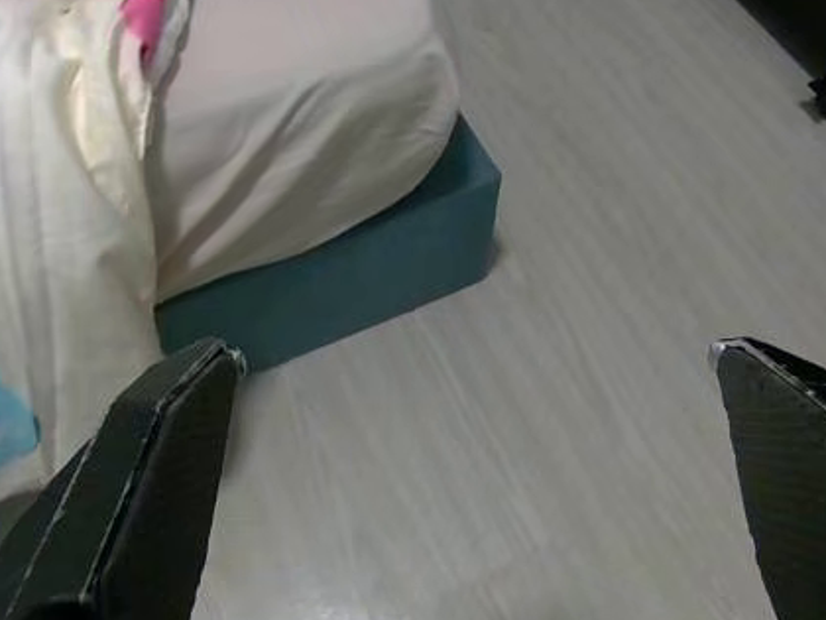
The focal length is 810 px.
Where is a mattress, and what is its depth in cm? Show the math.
Position in the image: (311, 95)
Edges: (186, 42), (457, 98)
Span in pixels = sqrt((457 - 186)^2 + (98 - 42)^2) = 277 px
True span ≈ 19.5 cm
Distance = focal length * true span / span in pixels = 810 * 19.5 / 277 = 57.0 cm
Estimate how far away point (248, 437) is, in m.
0.805
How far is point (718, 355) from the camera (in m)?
0.113
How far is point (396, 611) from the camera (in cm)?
72.3
